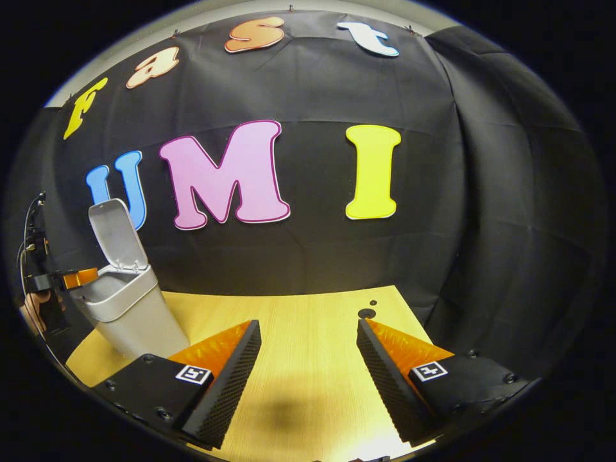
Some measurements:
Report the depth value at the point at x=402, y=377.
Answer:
63 millimeters.
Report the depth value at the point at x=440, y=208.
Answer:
604 millimeters.
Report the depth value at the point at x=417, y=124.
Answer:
499 millimeters.
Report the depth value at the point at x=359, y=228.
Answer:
604 millimeters.
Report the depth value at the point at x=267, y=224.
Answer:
574 millimeters.
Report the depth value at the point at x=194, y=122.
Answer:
431 millimeters.
